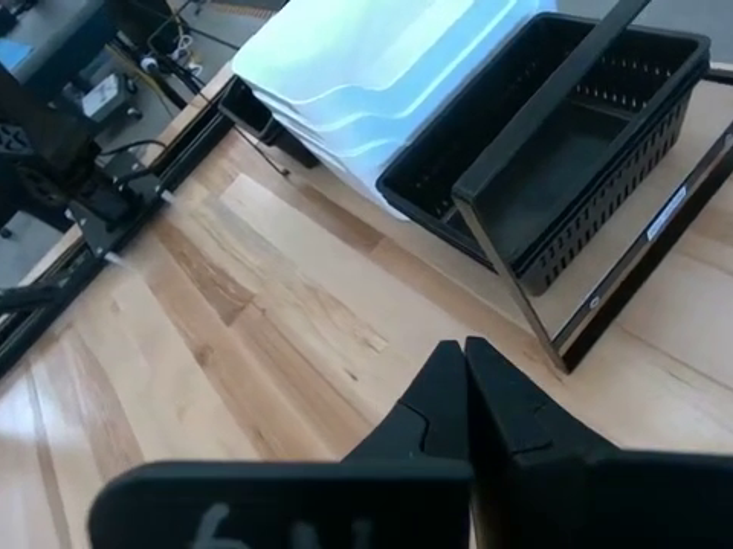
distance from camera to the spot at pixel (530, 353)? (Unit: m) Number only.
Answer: 0.323
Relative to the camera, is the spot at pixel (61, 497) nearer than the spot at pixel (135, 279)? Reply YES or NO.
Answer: YES.
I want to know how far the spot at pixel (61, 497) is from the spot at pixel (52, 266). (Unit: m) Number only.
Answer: 0.389
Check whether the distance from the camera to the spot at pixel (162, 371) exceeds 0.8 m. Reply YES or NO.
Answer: NO.
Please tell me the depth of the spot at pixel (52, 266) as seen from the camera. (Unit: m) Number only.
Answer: 0.768
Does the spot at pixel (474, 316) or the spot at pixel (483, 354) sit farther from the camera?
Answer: spot at pixel (474, 316)
